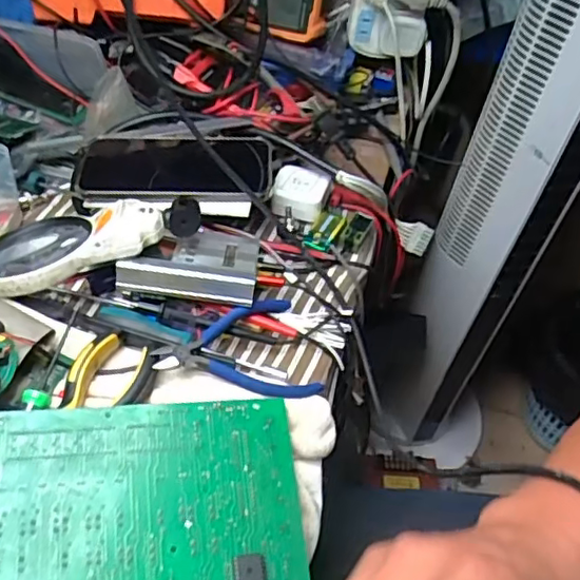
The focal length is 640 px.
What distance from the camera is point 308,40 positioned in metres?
0.671

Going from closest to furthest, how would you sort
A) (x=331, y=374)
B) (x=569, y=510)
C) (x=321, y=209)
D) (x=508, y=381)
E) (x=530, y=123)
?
1. (x=569, y=510)
2. (x=331, y=374)
3. (x=321, y=209)
4. (x=530, y=123)
5. (x=508, y=381)

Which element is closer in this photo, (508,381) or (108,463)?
(108,463)

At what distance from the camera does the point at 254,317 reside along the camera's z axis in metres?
0.488

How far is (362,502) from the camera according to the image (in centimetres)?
58.7

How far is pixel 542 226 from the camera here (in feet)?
2.479

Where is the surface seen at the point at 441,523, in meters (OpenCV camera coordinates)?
(0.134, 0.209, 0.576)

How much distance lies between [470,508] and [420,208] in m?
0.635

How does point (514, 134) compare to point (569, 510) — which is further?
point (514, 134)

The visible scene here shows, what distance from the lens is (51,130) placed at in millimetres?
601

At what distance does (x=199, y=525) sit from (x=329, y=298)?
218mm

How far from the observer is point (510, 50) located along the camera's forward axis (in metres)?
0.728

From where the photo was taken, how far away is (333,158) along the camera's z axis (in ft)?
2.201

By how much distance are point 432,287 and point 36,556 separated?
69.6 cm

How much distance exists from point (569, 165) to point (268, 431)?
47.3 cm

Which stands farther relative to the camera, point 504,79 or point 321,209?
point 504,79

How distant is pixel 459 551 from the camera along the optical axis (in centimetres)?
22.8

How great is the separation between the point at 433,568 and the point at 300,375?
0.275 m

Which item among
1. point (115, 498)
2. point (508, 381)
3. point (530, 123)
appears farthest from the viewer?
point (508, 381)

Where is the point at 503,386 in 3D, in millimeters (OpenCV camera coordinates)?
(400, 183, 1230)

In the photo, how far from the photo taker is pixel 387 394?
1052mm

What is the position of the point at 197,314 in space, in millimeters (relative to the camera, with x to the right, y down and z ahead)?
(-71, 19, 482)

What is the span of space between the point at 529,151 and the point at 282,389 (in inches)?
17.24
